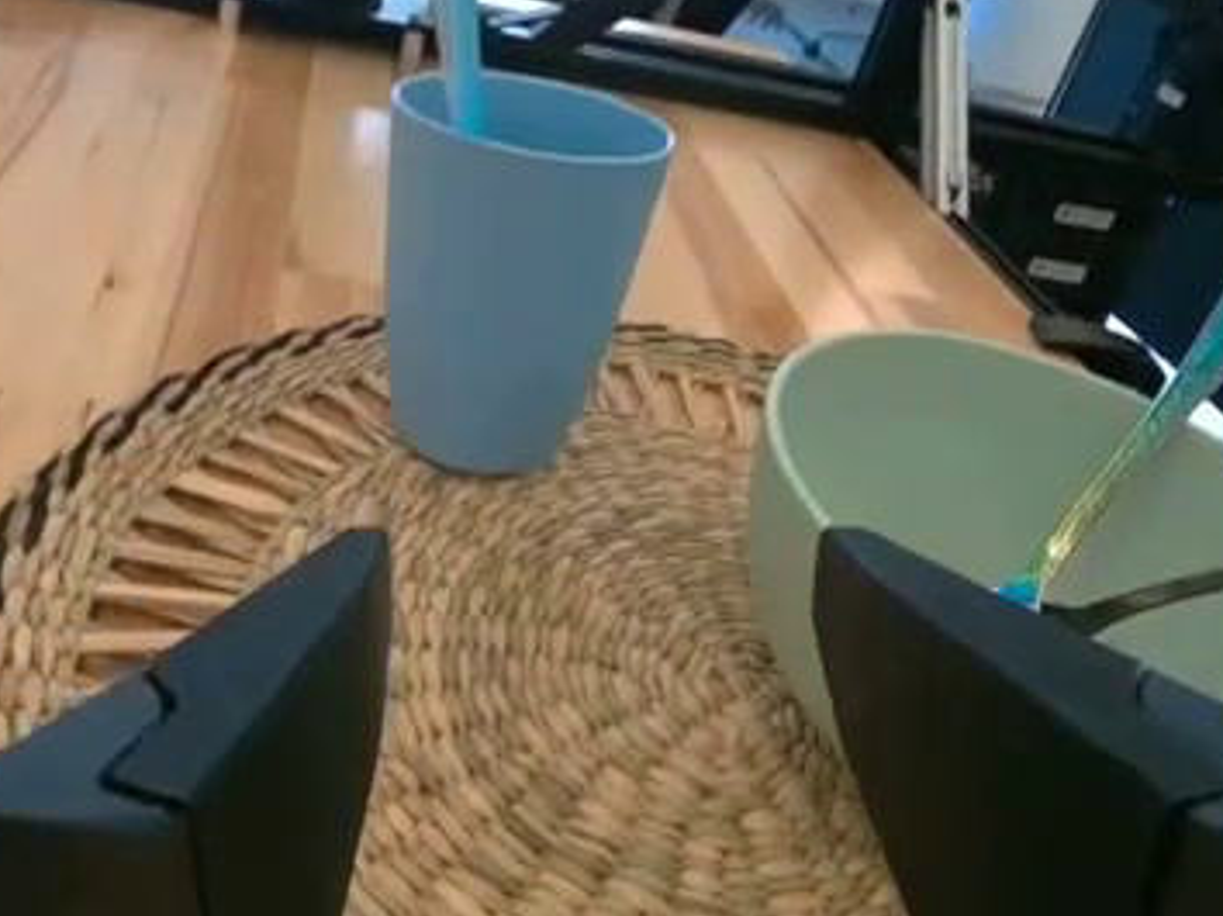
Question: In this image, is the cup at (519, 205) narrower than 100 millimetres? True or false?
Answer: true

